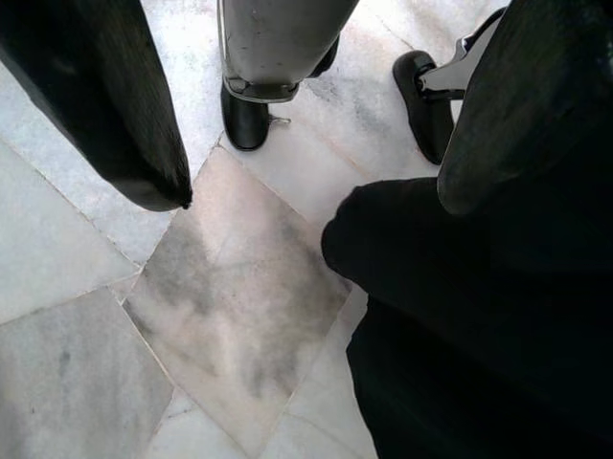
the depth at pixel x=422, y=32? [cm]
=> Estimated at 63.0 cm.
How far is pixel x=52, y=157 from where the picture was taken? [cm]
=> Depth: 55.9 cm.
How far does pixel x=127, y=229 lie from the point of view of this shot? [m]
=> It's about 0.573 m away.
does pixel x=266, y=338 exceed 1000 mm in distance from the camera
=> No.
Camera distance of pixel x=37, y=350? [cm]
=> 55.8 cm.
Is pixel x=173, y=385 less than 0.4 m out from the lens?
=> No.
